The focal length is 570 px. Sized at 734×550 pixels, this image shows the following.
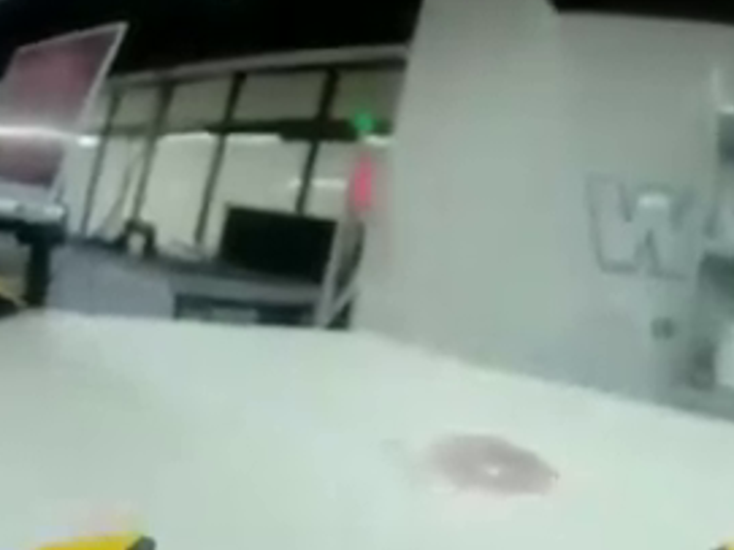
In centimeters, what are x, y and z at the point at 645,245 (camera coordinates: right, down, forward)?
(133.7, -14.8, 253.6)

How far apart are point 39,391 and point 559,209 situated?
8.734ft

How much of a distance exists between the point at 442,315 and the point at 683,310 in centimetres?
120.3

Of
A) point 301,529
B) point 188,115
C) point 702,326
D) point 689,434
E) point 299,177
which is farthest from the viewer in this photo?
point 188,115

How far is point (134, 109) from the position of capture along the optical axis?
508.5 cm

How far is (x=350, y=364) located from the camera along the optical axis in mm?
857

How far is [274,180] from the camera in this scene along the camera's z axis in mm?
4170

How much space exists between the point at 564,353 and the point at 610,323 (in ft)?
0.872

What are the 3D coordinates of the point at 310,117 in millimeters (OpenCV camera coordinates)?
(-422, -1141, 4068)

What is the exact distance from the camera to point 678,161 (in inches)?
98.16

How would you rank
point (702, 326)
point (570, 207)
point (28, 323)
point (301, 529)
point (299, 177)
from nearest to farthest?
point (301, 529)
point (28, 323)
point (702, 326)
point (570, 207)
point (299, 177)

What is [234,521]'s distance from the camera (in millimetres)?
272

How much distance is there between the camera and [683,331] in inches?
93.12

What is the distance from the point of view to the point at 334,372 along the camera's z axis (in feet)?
2.477

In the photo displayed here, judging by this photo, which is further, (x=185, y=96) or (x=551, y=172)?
(x=185, y=96)

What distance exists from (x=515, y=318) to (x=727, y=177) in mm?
1247

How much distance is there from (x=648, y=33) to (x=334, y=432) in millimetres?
2971

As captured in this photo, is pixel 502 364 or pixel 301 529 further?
pixel 502 364

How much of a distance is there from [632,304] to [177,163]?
378.5cm

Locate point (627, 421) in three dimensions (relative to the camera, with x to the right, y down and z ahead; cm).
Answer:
(39.2, 22.3, 78.9)

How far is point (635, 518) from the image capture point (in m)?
0.366

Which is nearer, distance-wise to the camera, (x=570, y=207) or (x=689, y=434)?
(x=689, y=434)

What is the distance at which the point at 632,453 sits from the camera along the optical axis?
0.583m
